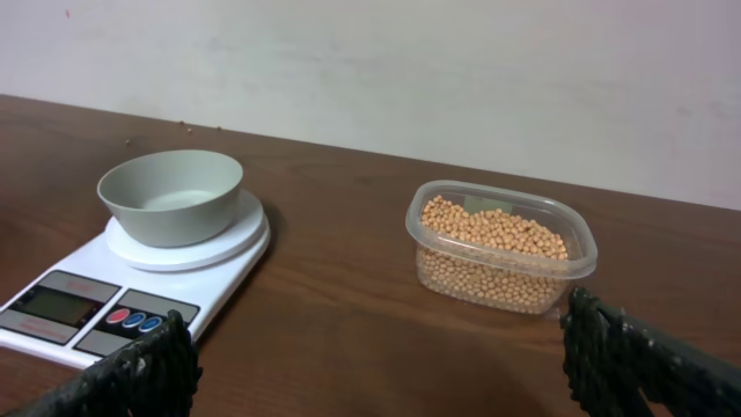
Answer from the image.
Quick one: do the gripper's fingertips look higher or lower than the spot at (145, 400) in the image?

The gripper's fingertips are higher in the image.

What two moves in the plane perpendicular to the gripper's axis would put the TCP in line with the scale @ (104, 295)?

Go 8.2 inches to the left and 4.6 inches down.

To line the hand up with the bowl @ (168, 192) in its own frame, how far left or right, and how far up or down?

The alignment correction needed for the bowl @ (168, 192) in the end effector's frame is 8.1 inches to the left and 3.0 inches down.

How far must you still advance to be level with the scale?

Estimated 6.5 inches.

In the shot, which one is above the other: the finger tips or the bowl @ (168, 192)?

In the shot, the bowl @ (168, 192) is above the finger tips.

